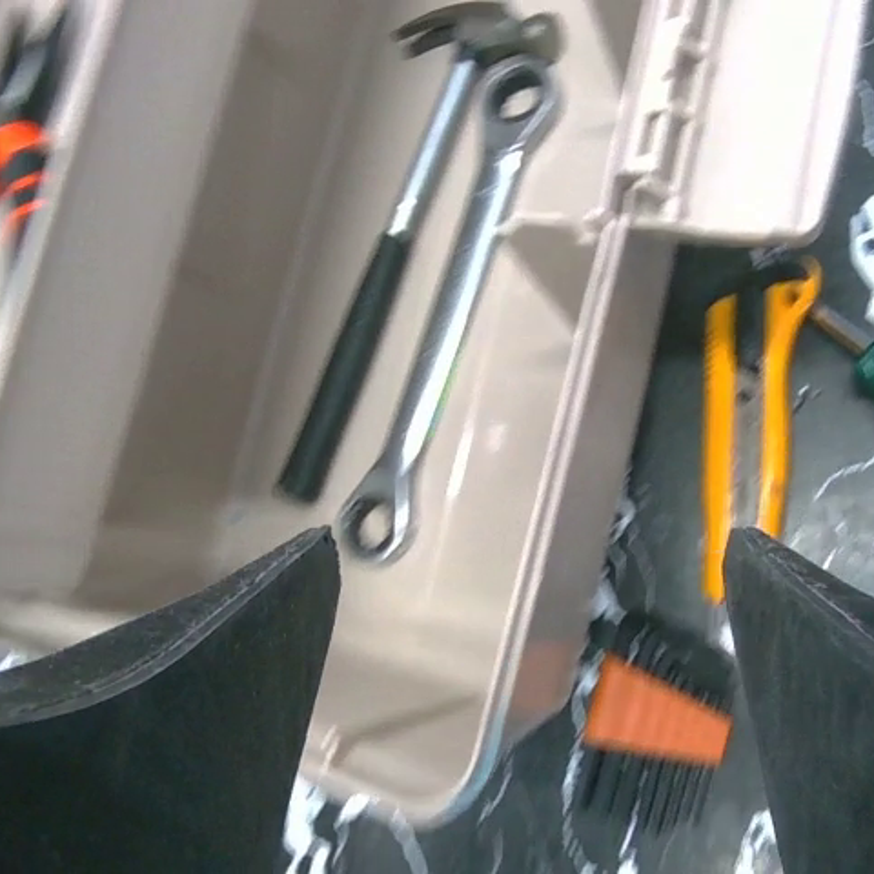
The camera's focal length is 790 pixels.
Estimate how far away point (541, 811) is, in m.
0.296
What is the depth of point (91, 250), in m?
0.224
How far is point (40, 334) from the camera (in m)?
0.213
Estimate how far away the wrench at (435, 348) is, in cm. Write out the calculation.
Actual size ≈ 23.3 cm
Edge pixels: (365, 560), (533, 59)
Size in the image = sqrt((533 - 365)^2 + (560 - 59)^2) = 528 px
Distance from the camera = focal length * actual size / size in the image = 790 * 23.3 / 528 = 34.9 cm
